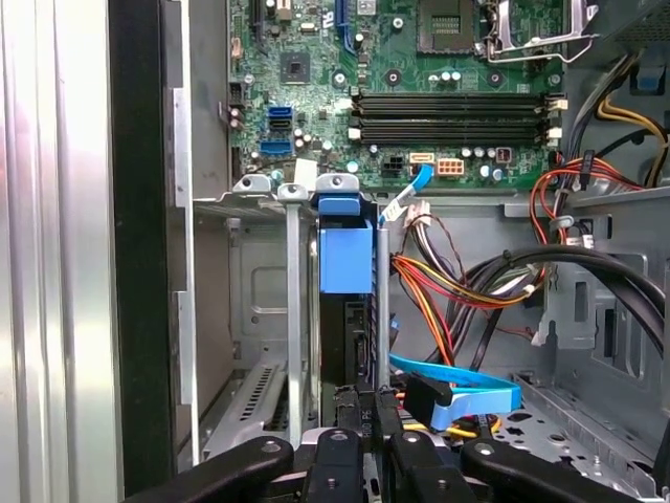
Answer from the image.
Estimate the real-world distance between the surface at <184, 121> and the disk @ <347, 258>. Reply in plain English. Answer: The distance separating the surface at <184, 121> and the disk @ <347, 258> is roughly 81 millimetres.
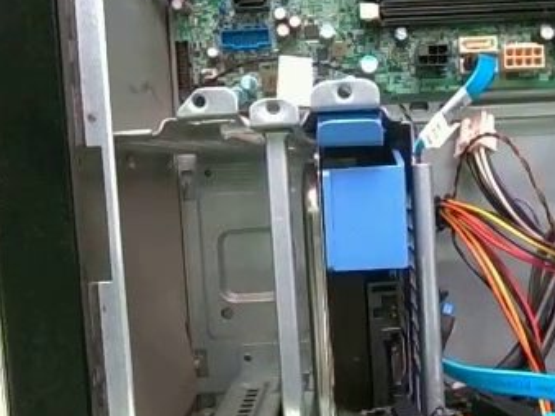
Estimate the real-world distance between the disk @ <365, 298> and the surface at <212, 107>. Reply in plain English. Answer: The distance separating the disk @ <365, 298> and the surface at <212, 107> is roughly 62 millimetres.
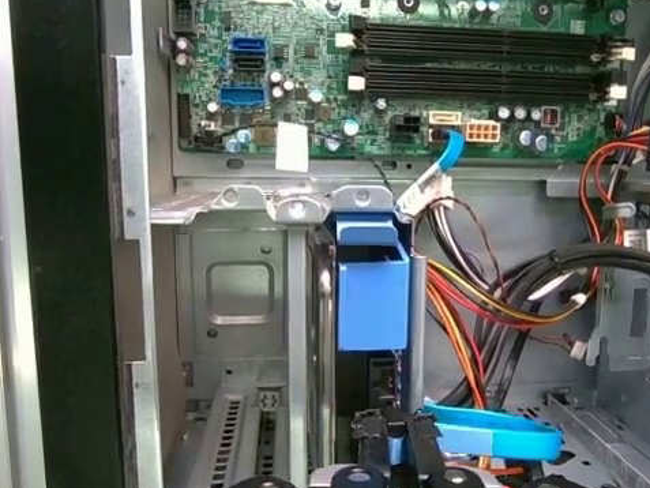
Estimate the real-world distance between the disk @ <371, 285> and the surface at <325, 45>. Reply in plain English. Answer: The distance separating the disk @ <371, 285> and the surface at <325, 45> is roughly 167 millimetres.
